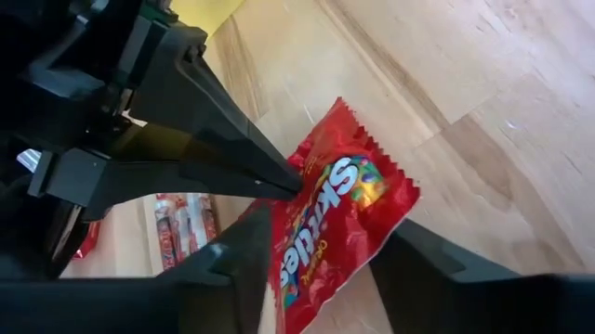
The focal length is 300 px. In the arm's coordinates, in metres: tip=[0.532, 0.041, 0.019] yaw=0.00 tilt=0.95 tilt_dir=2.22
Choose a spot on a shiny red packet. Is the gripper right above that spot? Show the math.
Shiny red packet: at (336, 224)
Where the gripper would land: (333, 219)
Error right in the picture ≈ 0.001 m
Error up in the picture ≈ -0.002 m
Picture right, in the arm's axes = (cos(yaw), sin(yaw)) = (cos(0.00), sin(0.00)) = (1.000, 0.000)
Picture up, in the arm's axes = (-sin(yaw), cos(yaw)) = (0.000, 1.000)
Move = error right × picture right + error up × picture up = 0.001 × (1.000, 0.000) + (-0.002) × (0.000, 1.000) = (0.001, -0.002) m
Target = tip + move = (0.532, 0.041) + (0.001, -0.002) = (0.533, 0.039) m
Distance to move = √(0.001² + (-0.002)²) = 0.002 m
Lined up (within 0.02 m)? 0.002 < 0.02, so yes
